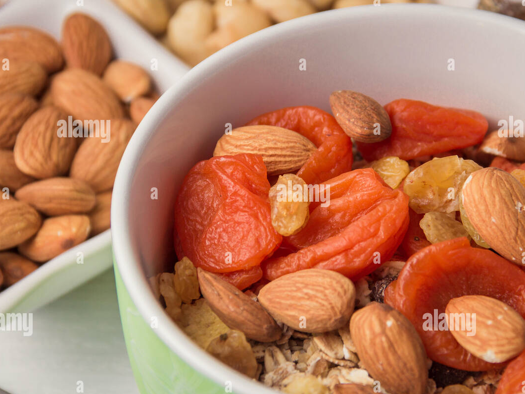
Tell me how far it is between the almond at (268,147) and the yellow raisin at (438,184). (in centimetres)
4.3 centimetres
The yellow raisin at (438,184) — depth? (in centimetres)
22.3 centimetres
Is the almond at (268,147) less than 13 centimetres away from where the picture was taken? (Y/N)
N
